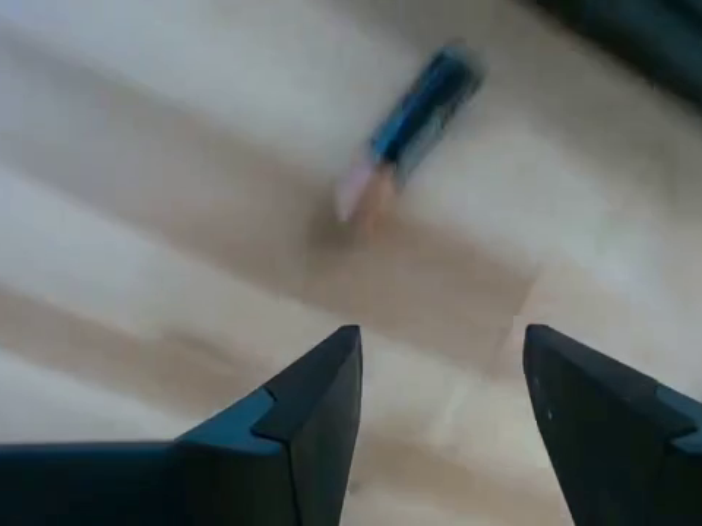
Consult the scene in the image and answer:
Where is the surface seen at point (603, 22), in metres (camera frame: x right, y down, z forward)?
(0.065, -0.062, 0.115)

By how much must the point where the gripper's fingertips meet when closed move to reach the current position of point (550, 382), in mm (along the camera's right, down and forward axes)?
(16, 4, -21)

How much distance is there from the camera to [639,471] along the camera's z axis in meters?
0.060

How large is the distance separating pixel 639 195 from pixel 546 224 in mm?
31

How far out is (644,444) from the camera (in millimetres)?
59

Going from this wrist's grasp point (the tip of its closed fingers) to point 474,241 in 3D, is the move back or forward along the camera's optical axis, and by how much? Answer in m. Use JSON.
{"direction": "forward", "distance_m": 0.027}

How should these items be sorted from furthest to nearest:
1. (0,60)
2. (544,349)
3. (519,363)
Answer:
(519,363)
(0,60)
(544,349)

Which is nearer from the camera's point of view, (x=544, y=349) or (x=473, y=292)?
(x=544, y=349)

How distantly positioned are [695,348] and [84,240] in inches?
7.29

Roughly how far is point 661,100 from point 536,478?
0.407 ft

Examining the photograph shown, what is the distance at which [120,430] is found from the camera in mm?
139

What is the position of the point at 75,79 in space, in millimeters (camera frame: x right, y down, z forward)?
(-66, -45, 122)

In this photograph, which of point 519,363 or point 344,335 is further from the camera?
point 519,363

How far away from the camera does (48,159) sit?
0.126m

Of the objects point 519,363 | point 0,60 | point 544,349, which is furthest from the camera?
point 519,363

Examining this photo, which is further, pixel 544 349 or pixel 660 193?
pixel 660 193

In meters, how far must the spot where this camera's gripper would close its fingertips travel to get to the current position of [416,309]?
0.031

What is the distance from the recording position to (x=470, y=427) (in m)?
0.145

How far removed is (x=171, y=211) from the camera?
0.424 feet

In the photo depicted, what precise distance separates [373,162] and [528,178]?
0.045 metres

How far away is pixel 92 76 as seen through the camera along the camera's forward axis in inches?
4.82

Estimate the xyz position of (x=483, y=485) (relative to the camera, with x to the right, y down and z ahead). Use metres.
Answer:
(0.043, 0.072, 0.149)

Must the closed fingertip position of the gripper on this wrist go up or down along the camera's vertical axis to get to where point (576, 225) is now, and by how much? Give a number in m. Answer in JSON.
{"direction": "up", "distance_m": 0.030}

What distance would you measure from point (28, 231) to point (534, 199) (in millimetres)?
135

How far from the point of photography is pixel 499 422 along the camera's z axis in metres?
0.145

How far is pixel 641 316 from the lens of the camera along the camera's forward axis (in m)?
0.141

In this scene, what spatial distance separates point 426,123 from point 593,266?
6.7cm
